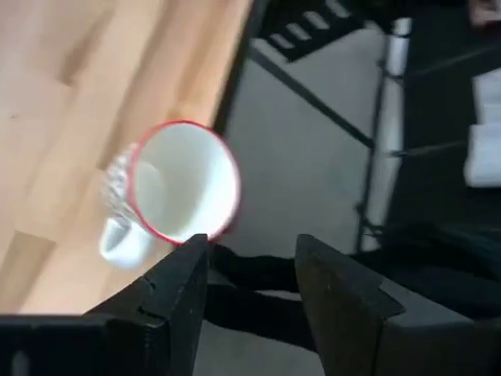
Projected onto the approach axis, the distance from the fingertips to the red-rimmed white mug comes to 14.8 cm.
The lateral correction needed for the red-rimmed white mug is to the left.
